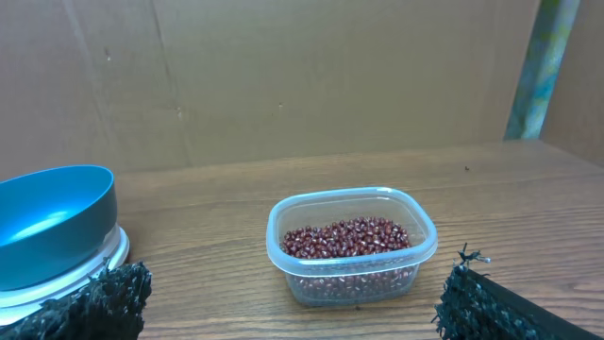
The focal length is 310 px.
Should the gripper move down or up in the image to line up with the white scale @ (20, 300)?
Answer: down
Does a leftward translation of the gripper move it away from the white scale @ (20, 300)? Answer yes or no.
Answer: no
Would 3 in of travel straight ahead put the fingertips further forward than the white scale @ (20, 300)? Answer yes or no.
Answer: no
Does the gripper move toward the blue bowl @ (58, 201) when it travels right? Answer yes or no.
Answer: no
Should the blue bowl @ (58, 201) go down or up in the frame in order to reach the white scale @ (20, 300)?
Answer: down
